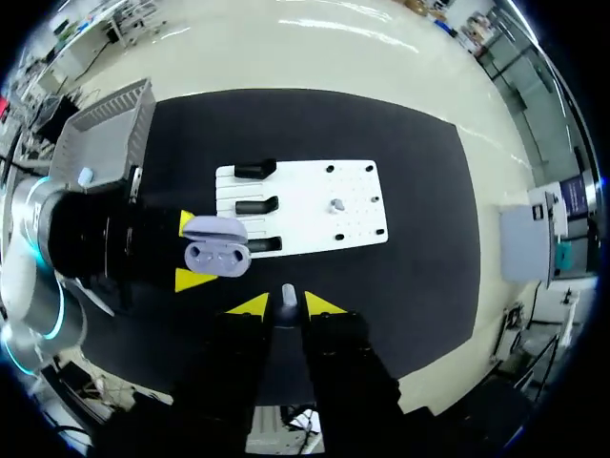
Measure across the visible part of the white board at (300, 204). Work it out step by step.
Physical size ≈ 15.7 cm
Edges: (298, 162), (304, 253)
Size in the image = sqrt((304 - 298)^2 + (253 - 162)^2) = 91 px
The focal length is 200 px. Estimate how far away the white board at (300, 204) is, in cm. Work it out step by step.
Distance = focal length * physical size / size in the image = 200 * 15.7 / 91 = 34.5 cm
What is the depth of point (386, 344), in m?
0.321
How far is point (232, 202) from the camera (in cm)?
31.9
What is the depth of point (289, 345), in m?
0.302
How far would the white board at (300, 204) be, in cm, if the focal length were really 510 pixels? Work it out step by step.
Distance = focal length * physical size / size in the image = 510 * 15.7 / 91 = 88.0 cm
